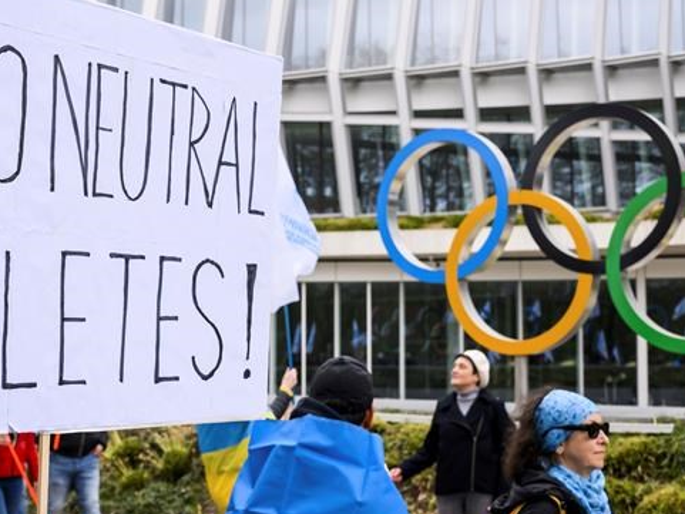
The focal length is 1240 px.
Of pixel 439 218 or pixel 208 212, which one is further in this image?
pixel 439 218

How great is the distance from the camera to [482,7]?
1199 inches

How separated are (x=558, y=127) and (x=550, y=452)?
32.2 ft

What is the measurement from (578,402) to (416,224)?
2385cm

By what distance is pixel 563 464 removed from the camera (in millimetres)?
4258

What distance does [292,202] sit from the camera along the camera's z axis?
609 centimetres

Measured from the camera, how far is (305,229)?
6.39 metres

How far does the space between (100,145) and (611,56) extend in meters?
27.3

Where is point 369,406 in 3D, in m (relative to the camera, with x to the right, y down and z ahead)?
(0.10, 0.57, 4.69)

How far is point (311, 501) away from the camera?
438cm

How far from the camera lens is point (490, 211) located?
14711mm

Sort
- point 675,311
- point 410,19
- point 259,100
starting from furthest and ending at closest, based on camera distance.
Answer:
1. point 410,19
2. point 675,311
3. point 259,100

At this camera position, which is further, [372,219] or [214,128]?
[372,219]

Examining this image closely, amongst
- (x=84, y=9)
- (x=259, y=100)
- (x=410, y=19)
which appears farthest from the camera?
(x=410, y=19)

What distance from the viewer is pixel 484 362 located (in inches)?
346

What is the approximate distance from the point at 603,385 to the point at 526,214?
44.5 feet

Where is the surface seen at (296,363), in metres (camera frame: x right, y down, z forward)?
(-1.13, 2.64, 30.46)

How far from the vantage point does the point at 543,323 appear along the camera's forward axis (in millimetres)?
27983

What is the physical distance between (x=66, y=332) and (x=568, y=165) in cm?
2742

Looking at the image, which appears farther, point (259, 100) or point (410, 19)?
point (410, 19)

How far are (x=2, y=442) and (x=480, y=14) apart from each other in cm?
2332

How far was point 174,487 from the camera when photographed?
12.7 meters

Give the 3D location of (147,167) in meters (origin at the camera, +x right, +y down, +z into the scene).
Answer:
(-0.53, -0.24, 3.36)
